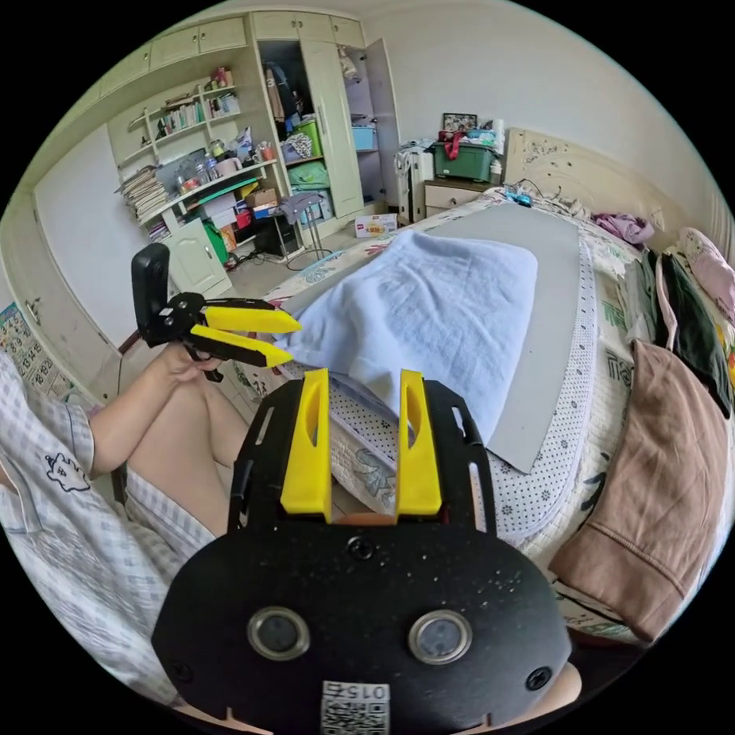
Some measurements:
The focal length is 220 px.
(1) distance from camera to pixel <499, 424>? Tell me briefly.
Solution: Looks like 0.20 m.
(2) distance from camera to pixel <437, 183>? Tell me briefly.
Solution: Looks like 1.55 m.
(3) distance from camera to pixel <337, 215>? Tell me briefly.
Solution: Looks like 2.20 m.
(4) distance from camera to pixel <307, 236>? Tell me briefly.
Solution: Looks like 2.06 m.
